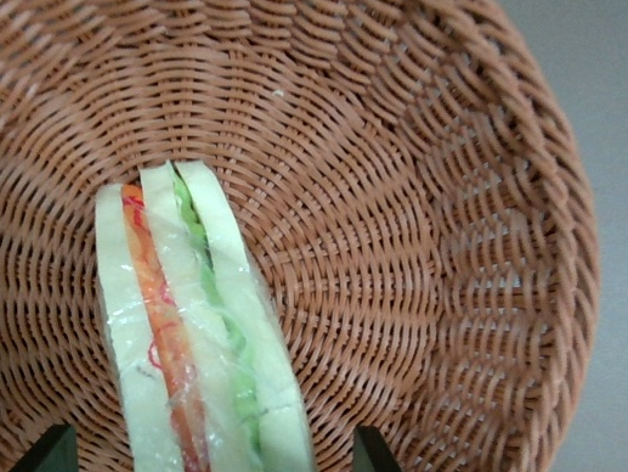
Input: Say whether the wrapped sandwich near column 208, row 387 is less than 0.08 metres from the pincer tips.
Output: Yep.
